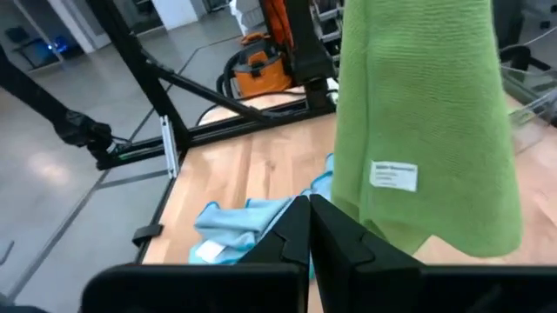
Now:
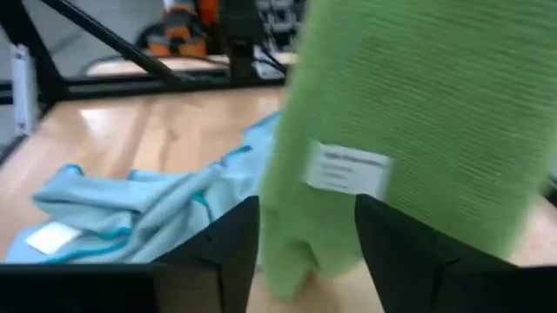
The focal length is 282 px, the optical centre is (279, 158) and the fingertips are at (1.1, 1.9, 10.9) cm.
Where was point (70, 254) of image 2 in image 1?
[221, 261]
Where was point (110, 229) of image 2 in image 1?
[242, 244]
